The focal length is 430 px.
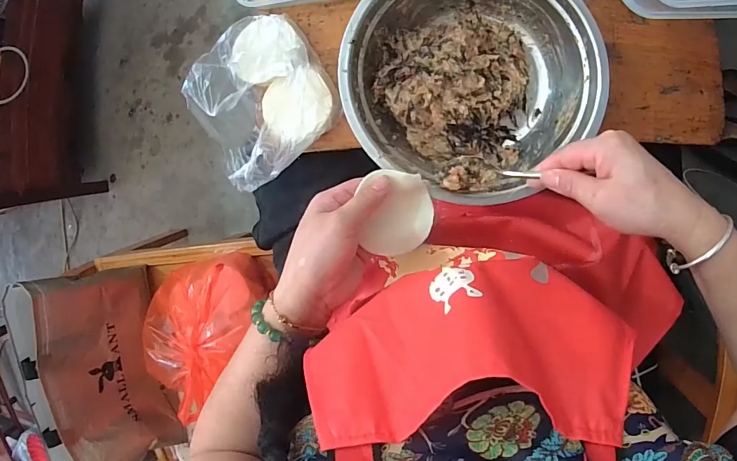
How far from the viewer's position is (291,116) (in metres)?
0.42

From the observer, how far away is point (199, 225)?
44.17 inches

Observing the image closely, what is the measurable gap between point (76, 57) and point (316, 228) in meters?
1.25

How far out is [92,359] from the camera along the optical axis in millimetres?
580

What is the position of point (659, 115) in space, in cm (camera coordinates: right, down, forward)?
(33.2, -14.0, 40.5)

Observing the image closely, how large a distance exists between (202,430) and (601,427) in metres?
0.34

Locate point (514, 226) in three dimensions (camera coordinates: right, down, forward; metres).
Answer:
(0.149, -0.004, 0.428)

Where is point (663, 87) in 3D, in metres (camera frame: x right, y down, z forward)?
(0.338, -0.175, 0.401)

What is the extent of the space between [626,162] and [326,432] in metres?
0.26

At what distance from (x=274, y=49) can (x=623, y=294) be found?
0.47m

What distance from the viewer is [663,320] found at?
0.45 m

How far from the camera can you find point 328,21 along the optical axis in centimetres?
45.7

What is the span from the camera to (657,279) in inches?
17.20

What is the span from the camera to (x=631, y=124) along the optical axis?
16.36 inches

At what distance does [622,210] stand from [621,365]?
10.4 centimetres

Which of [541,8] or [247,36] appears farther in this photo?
[247,36]

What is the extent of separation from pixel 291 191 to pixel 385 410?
0.34 meters

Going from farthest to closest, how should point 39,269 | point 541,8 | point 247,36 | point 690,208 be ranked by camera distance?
1. point 39,269
2. point 247,36
3. point 541,8
4. point 690,208

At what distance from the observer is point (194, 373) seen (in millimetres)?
553

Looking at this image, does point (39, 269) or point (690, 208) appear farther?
point (39, 269)

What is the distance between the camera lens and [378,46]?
417 millimetres

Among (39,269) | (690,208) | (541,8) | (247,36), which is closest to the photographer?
(690,208)
